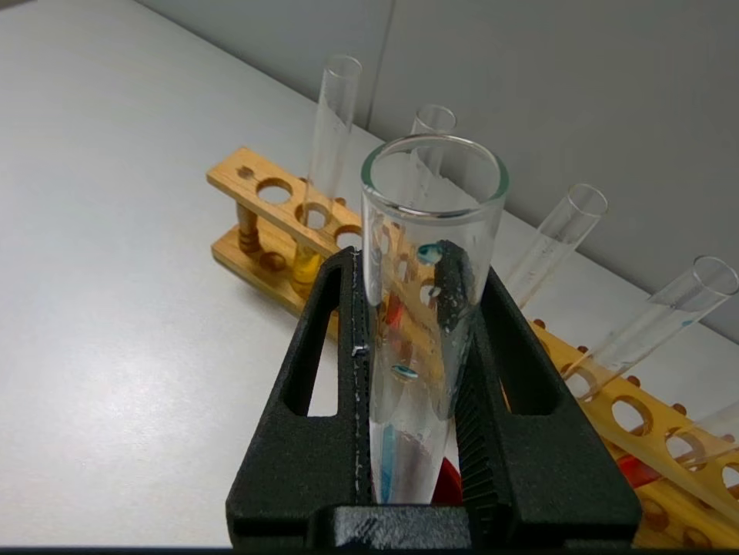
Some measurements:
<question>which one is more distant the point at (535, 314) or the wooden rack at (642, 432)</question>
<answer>point at (535, 314)</answer>
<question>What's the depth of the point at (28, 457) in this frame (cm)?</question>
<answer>26.7</answer>
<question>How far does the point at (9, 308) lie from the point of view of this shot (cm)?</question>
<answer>31.7</answer>
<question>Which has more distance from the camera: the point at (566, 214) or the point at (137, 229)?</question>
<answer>point at (137, 229)</answer>
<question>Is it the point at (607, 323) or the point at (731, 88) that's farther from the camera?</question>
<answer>point at (607, 323)</answer>
